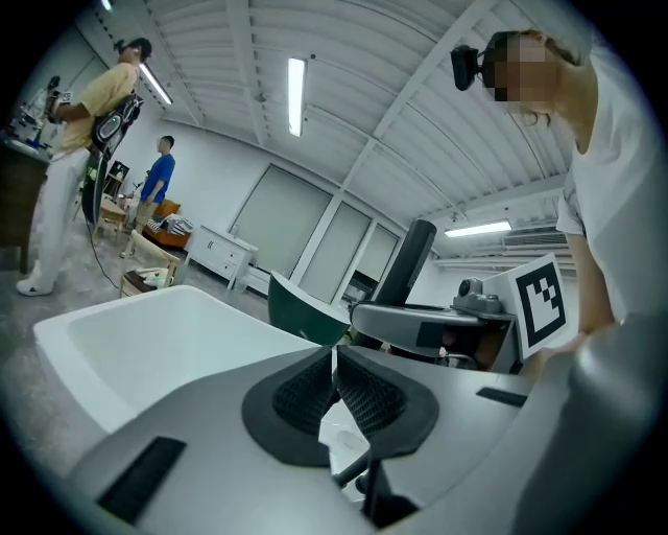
**Question:** Pick the farther one: point <378, 208> or point <386, 179>.
**Answer:** point <378, 208>

**Question:** Can you tell how far point <289, 193> is from the camera (cm)?
**Answer:** approximately 308 centimetres

**Question:** Along the viewing direction, how far away is point <341, 207> (cm)?
**Answer:** approximately 330 centimetres

**Question:** Which sits closer to the camera, point <253, 224> or point <357, 294>, in this frame?
**Answer:** point <253, 224>

